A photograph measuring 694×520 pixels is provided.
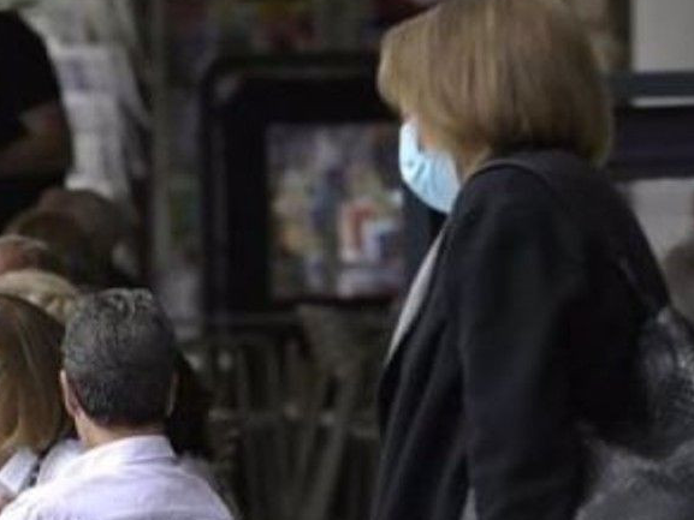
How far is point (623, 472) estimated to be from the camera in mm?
12092

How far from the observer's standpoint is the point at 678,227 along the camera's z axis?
21.7m

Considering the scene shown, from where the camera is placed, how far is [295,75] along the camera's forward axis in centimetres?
3758

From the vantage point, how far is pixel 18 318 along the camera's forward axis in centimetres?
1748

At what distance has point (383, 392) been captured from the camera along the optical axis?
12.6 meters

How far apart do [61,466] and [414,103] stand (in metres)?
3.88

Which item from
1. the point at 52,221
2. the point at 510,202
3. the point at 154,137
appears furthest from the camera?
the point at 154,137

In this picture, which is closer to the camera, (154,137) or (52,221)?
(52,221)

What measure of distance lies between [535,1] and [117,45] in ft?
95.7

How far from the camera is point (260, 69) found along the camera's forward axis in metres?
37.8

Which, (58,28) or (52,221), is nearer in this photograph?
(52,221)

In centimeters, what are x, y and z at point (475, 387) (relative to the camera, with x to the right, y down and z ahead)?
(14, 14, 1207)

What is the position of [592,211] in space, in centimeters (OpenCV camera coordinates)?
(27, -5, 1218)

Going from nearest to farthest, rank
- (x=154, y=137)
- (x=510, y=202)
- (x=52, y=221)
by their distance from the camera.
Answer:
1. (x=510, y=202)
2. (x=52, y=221)
3. (x=154, y=137)

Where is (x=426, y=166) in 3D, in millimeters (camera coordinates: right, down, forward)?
(93, -110, 12760)

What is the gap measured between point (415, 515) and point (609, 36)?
2171 cm

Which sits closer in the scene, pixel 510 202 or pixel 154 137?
pixel 510 202

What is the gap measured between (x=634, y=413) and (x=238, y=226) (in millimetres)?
24893

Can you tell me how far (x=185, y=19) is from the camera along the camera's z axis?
1644 inches

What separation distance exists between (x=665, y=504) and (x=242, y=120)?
25.3 metres

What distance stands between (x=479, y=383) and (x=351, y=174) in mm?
24960

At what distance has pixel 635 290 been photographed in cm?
1226

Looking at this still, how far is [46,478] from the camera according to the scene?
16.6 meters
